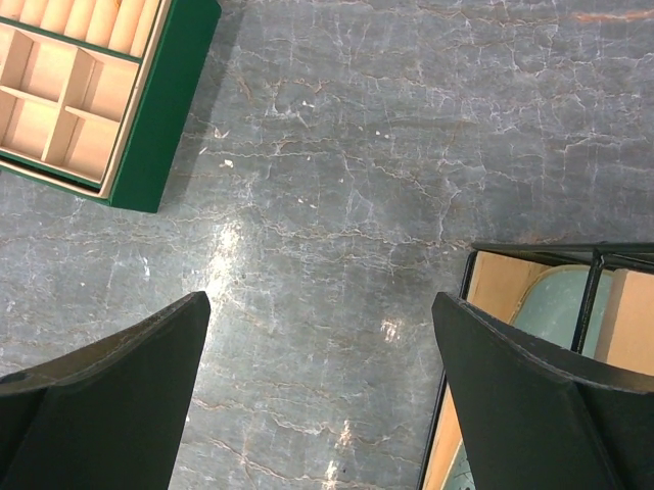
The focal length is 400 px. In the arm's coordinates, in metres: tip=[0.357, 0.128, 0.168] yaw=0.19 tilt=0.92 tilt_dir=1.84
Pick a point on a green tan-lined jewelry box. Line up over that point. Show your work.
Green tan-lined jewelry box: at (100, 74)
Spot straight below the gripper: (343, 283)
Error right in the picture: about -0.166 m
Error up in the picture: about 0.151 m
Picture right, in the arm's axes = (cos(yaw), sin(yaw)) = (cos(0.19), sin(0.19)) = (0.982, 0.189)
Picture up, in the arm's axes = (-sin(yaw), cos(yaw)) = (-0.189, 0.982)
Move = error right * picture right + error up * picture up = -0.166 * (0.982, 0.189) + 0.151 * (-0.189, 0.982) = (-0.192, 0.117) m
New position = tip + move = (0.357, 0.128) + (-0.192, 0.117) = (0.165, 0.245) m
Length of the move = sqrt((-0.192)^2 + 0.117^2) = 0.225 m
Already lined up (within 0.02 m)? 0.225 >= 0.02, so no
